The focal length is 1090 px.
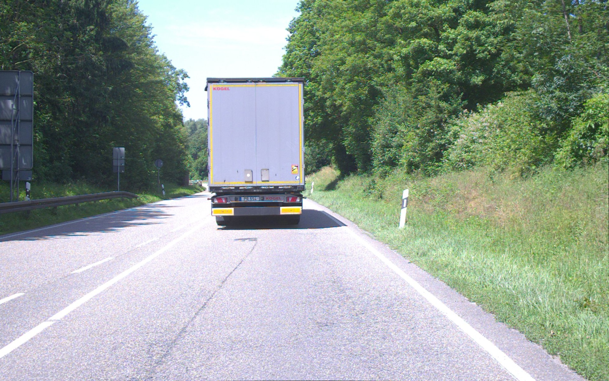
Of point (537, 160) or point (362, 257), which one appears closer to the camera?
point (362, 257)

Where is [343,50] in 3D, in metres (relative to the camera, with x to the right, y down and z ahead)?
(2.72, -8.88, 71.73)

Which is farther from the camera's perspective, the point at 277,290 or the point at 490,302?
the point at 277,290

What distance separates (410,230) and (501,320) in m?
13.0

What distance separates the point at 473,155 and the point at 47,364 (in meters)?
33.3

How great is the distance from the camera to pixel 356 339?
10.2 meters

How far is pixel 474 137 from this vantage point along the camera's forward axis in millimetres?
41367

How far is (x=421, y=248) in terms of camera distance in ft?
66.1

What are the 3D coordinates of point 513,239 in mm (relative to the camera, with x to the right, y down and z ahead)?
(4358, 1080, 22471)

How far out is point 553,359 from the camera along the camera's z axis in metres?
8.95

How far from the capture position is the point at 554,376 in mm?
8194

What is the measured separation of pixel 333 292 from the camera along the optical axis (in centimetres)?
1376

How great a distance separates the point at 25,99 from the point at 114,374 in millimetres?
29397

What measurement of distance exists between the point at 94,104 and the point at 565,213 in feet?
158

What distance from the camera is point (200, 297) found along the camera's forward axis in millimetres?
13281

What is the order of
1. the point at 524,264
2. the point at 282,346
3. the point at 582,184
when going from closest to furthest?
the point at 282,346 < the point at 524,264 < the point at 582,184

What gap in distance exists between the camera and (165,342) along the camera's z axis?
9.83m

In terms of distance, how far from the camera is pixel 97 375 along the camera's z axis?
819cm

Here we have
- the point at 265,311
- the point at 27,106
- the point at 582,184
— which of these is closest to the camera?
the point at 265,311

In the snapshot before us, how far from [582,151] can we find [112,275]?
38.8 ft

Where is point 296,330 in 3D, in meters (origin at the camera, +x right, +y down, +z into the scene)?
(-0.06, 1.39, 10.62)

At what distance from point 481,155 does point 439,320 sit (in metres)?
29.2

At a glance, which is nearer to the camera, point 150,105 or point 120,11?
point 120,11
